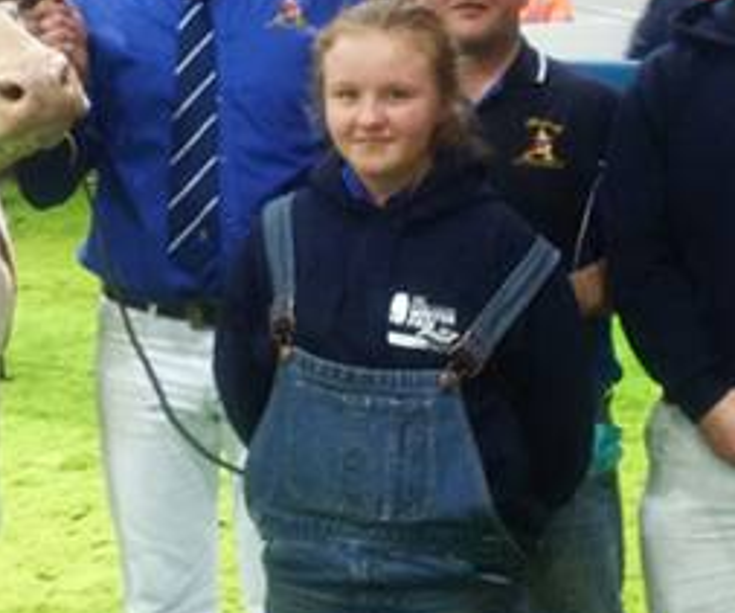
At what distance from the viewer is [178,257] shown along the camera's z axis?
351 centimetres

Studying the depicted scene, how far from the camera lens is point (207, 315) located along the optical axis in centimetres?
354

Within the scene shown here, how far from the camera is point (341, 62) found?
2866 millimetres

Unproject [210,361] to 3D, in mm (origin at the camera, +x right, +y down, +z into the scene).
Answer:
(-280, 99, 3551)

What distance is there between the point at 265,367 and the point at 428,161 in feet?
1.33

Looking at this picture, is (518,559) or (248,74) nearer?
(518,559)

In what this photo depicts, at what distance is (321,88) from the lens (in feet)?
9.68

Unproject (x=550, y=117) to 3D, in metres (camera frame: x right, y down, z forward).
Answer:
(0.30, -0.31, 3.32)

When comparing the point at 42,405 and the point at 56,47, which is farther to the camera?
the point at 42,405

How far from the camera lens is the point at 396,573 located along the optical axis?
2847 mm

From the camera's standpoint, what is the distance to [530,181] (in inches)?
130

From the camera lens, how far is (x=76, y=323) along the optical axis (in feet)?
33.1

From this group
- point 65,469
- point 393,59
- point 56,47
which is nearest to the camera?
point 393,59

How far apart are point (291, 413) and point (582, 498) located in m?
0.68

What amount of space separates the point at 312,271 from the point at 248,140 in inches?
24.1

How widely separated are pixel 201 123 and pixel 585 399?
0.94 m

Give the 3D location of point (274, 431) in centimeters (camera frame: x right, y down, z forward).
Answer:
(-14, 18, 294)

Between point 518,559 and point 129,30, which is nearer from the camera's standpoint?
point 518,559

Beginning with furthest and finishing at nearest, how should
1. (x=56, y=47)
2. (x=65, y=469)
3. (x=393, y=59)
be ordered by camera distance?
(x=65, y=469)
(x=56, y=47)
(x=393, y=59)

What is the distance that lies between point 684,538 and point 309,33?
1092 millimetres

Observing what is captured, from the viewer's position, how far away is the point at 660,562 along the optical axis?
3.28 meters

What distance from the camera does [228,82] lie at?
3.50m

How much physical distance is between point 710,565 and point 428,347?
712mm
